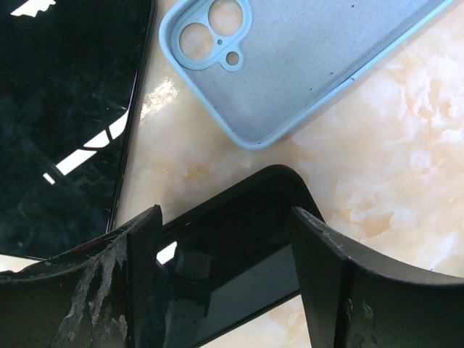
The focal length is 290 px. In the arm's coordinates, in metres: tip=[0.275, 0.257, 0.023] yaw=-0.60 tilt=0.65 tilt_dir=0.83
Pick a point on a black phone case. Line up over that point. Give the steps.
Black phone case: pixel (246, 217)
Where the gripper would land: (223, 210)
Offset right in the image ≈ 0.013 m
Offset up in the image ≈ -0.005 m
Image right, in the arm's axes = (cos(yaw), sin(yaw)) = (cos(-0.60), sin(-0.60)) = (0.825, -0.565)
Image up, in the arm's axes = (-sin(yaw), cos(yaw)) = (0.565, 0.825)
Move = offset right × image right + offset up × image up = 0.013 × (0.825, -0.565) + (-0.005) × (0.565, 0.825) = (0.008, -0.011) m
Target = tip + move = (0.275, 0.257) + (0.008, -0.011) = (0.283, 0.246) m
Distance to move = √(0.008² + (-0.011)²) = 0.014 m
Lined up before the move (within 0.02 m)? 0.014 < 0.02, so yes
